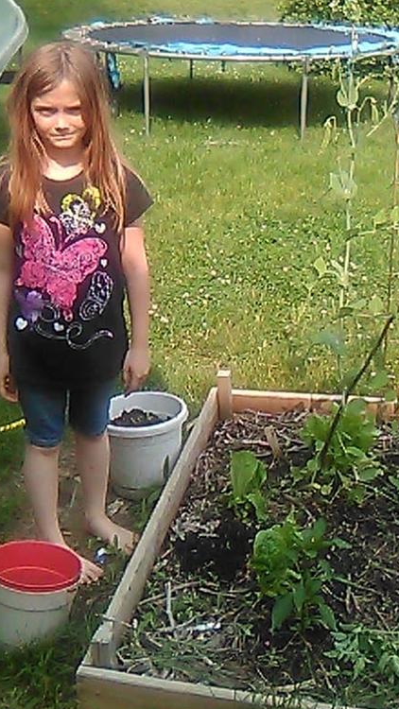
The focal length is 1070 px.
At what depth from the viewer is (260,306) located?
469 cm

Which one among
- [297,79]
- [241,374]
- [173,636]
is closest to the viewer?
[173,636]

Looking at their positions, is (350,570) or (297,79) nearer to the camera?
(350,570)

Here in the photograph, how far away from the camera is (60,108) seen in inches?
96.7

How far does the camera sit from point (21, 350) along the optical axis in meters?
2.60

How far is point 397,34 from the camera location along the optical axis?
9.14m

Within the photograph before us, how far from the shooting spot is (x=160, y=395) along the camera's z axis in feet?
11.0

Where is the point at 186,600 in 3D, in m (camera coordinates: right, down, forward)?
(-0.03, 0.59, 2.60)

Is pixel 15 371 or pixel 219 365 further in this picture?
pixel 219 365

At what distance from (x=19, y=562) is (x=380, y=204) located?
4163 mm

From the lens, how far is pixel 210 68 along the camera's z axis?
11.7 m

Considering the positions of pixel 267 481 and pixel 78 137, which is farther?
pixel 267 481

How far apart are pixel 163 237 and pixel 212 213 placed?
563 mm

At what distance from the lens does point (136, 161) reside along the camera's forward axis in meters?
7.33

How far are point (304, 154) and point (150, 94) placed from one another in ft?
9.30

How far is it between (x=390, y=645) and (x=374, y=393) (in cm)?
140

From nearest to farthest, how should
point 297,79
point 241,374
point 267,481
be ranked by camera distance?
point 267,481 → point 241,374 → point 297,79

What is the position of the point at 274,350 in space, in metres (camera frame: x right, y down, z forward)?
(0.29, -0.02, 4.18)

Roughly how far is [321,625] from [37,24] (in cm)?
1169

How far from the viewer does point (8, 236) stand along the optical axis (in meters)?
2.52

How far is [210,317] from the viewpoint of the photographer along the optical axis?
4.56 meters

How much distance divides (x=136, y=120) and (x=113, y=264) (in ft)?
21.2

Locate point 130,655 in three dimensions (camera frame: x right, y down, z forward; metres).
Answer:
(-0.15, 0.66, 2.40)
